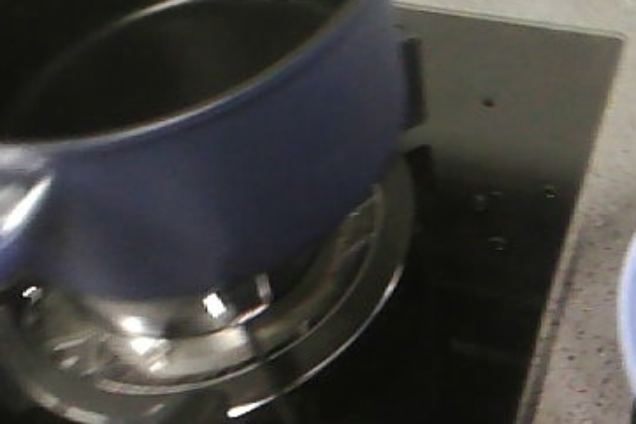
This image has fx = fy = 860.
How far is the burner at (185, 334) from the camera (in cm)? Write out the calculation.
Real size ≈ 14.9 cm
Endpoints: (21, 390), (403, 260)
Size in pixels = √((403 − 21)² + (390 − 260)²) = 404 px
Depth = focal length × real size ÷ size in pixels = 860 × 14.9 ÷ 404 = 31.7 cm
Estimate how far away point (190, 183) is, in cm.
22.9
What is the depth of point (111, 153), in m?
0.212
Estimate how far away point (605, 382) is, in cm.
31.5
